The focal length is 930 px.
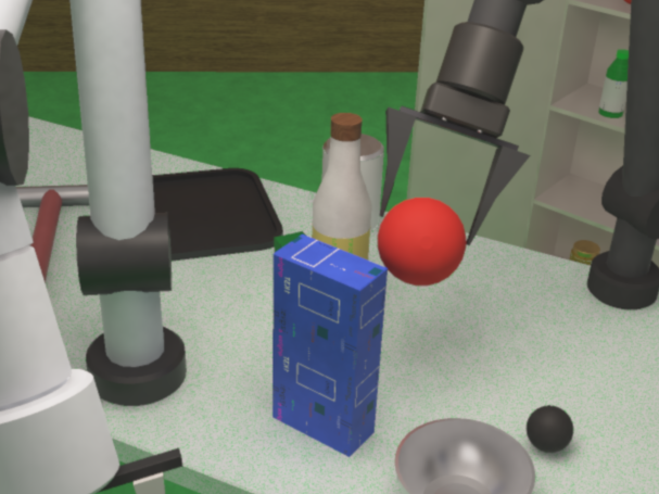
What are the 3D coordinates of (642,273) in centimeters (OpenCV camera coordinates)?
(35.1, 2.9, 103.5)

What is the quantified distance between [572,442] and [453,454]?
125 mm

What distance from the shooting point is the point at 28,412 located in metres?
0.42

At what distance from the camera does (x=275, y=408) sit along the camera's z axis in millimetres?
863

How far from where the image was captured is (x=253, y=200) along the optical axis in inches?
48.11

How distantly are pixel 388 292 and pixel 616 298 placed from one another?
256 millimetres

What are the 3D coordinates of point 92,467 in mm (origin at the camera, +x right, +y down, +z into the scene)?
(-112, 104, 440)

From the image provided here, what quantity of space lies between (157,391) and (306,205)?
1.365 ft

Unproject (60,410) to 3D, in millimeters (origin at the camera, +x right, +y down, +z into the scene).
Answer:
(-124, 75, 429)

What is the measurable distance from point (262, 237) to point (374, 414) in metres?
0.36

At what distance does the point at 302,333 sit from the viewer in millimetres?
796

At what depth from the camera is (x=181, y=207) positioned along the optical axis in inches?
47.17

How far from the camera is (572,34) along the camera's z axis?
2.14 m

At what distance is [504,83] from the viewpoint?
2.704ft

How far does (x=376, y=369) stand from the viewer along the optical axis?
32.00 inches

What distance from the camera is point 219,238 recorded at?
3.733ft
